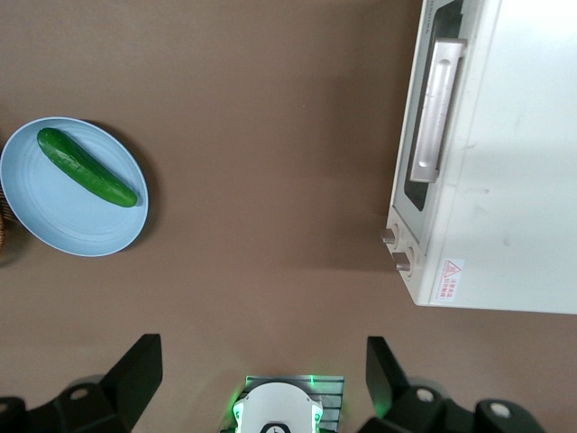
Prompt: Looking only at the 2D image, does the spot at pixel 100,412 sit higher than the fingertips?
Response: No.

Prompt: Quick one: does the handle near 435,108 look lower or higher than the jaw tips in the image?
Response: Higher.

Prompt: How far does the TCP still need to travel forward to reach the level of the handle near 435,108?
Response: About 0.192 meters.

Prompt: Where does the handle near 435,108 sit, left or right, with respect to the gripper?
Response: Right.

